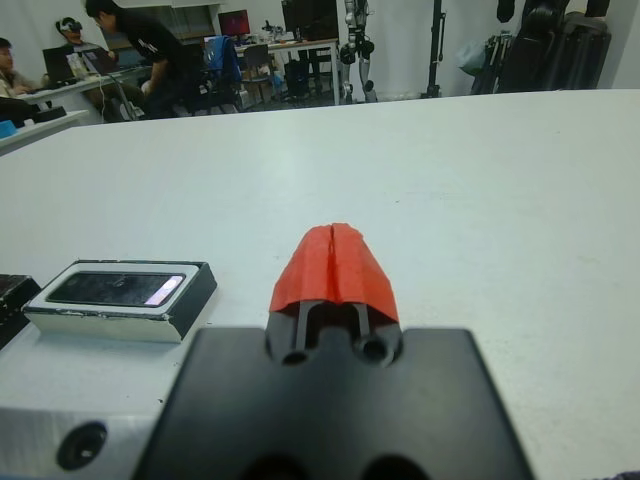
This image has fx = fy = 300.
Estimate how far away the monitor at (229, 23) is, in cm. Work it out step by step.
True size ≈ 32.1 cm
Edges: (220, 25), (248, 21)
Apparent size = sqrt((248 - 220)^2 + (25 - 21)^2) = 28 px
Distance from the camera = focal length * true size / apparent size = 300 * 32.1 / 28 = 343.9 cm
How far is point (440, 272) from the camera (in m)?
0.198
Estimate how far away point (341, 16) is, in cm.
257.5
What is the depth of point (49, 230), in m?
0.302
